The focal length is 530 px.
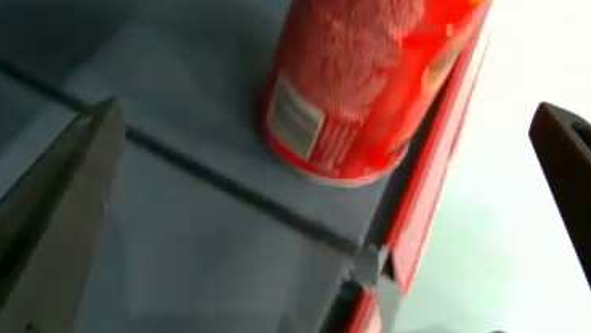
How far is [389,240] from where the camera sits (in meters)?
0.214

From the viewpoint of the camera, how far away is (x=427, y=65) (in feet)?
0.516

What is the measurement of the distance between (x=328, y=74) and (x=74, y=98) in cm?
11.2

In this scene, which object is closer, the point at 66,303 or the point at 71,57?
the point at 66,303

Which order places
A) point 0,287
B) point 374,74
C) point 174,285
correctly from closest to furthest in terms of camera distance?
point 0,287, point 374,74, point 174,285

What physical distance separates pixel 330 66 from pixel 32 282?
0.108 metres

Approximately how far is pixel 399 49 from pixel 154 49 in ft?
0.416

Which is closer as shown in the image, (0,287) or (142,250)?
(0,287)

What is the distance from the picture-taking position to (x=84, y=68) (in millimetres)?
223

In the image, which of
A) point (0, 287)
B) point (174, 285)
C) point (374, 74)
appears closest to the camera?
point (0, 287)

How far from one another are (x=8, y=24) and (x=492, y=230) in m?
1.263

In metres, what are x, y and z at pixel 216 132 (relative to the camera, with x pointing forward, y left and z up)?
(0.219, 0.033, 0.014)

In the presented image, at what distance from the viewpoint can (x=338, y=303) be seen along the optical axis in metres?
0.195

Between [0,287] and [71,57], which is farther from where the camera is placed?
[71,57]

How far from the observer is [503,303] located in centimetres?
117.9

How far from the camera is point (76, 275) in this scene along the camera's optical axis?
9.8 centimetres

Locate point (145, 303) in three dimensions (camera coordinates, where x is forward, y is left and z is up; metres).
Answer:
(0.183, 0.051, -0.047)

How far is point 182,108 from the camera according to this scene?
222mm

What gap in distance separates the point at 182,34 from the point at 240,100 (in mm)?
44

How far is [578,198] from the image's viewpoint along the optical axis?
10.6cm

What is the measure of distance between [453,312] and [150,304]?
1073 mm

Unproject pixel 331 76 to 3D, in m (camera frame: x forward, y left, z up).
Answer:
(0.166, -0.011, 0.028)

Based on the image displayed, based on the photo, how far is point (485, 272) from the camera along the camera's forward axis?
123.6 centimetres
